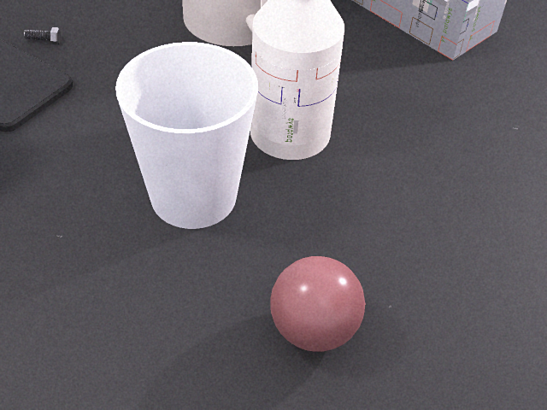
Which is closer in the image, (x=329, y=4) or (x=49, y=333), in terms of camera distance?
(x=49, y=333)

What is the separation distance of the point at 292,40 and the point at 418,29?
21.3cm

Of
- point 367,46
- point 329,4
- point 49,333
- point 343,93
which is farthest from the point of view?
point 367,46

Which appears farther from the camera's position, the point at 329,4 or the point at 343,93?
the point at 343,93

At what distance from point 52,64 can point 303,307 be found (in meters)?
0.334

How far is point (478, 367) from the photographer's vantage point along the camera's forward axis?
44.7cm

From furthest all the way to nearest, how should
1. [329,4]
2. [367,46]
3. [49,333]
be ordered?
1. [367,46]
2. [329,4]
3. [49,333]

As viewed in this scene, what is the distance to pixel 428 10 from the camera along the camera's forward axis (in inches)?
25.05

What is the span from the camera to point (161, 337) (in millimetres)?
452

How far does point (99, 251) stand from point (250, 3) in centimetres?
25.1

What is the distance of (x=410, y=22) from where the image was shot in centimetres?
65.8

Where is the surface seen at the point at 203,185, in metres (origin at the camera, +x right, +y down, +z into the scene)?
(-0.044, -0.012, 0.471)

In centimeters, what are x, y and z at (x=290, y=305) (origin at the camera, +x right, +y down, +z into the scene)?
(0.9, 5.6, 41.8)

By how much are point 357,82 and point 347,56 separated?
3.5 centimetres

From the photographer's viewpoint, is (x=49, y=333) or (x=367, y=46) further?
(x=367, y=46)

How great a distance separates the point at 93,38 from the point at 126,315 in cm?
28.6

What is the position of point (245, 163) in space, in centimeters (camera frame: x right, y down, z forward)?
(-2.0, -3.0, 55.3)

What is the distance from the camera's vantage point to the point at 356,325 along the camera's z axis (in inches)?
16.77

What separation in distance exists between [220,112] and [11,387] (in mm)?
217

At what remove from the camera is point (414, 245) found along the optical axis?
50.8 cm

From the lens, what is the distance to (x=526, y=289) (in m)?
0.487

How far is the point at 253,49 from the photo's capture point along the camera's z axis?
20.12 inches

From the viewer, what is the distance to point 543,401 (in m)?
0.434
